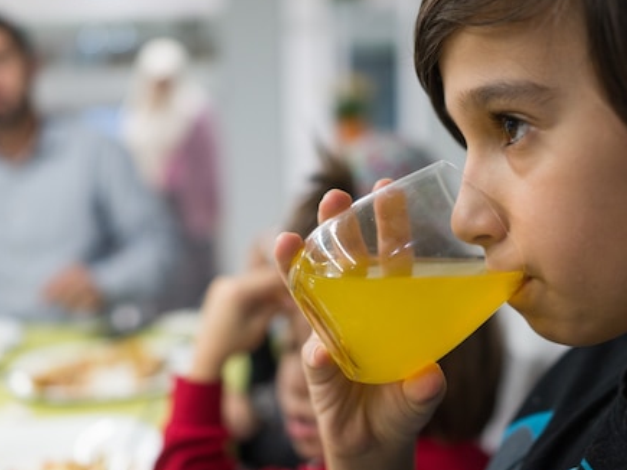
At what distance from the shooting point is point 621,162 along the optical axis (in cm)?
61

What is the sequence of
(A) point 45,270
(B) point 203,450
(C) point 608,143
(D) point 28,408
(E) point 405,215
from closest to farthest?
(C) point 608,143 < (E) point 405,215 < (B) point 203,450 < (D) point 28,408 < (A) point 45,270

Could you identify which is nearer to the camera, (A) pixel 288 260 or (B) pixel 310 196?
(A) pixel 288 260

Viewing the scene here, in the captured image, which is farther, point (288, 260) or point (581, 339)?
point (288, 260)

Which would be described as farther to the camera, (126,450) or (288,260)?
(126,450)

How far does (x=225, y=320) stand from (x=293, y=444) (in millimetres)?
519

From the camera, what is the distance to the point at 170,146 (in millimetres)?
3306

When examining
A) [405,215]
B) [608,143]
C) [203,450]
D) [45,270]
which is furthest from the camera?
[45,270]

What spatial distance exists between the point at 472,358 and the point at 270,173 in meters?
1.79

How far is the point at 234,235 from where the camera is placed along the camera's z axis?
3.14 m

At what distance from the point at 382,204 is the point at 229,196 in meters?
2.36

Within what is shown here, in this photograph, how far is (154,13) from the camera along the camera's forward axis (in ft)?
11.0

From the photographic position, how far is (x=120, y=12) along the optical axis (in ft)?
11.0

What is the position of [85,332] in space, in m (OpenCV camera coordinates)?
(-0.59, 0.25, 2.40)

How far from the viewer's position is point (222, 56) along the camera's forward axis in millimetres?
3047

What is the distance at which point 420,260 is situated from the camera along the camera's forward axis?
0.76m

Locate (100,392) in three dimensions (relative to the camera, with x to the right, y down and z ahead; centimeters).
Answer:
(-42, 31, 181)

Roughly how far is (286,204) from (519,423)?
215 centimetres

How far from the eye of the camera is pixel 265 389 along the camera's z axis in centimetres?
205

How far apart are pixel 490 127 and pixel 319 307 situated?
208 mm

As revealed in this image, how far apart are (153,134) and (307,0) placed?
9.73 feet

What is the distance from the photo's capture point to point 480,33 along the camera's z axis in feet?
2.18

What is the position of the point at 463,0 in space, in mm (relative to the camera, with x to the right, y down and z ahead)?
(111, -174, 669)
